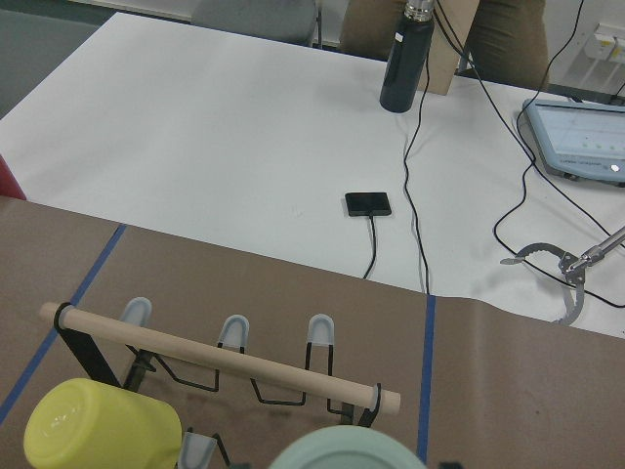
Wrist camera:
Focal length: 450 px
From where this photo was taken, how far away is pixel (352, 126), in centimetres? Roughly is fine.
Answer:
92 centimetres
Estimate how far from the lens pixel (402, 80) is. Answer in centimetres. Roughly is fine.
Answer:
91 centimetres
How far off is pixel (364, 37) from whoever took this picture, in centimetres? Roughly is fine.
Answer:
125 centimetres
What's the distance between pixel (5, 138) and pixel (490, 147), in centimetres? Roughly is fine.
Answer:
92 centimetres
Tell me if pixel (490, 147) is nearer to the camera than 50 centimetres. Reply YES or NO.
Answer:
NO
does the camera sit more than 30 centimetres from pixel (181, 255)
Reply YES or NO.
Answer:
YES
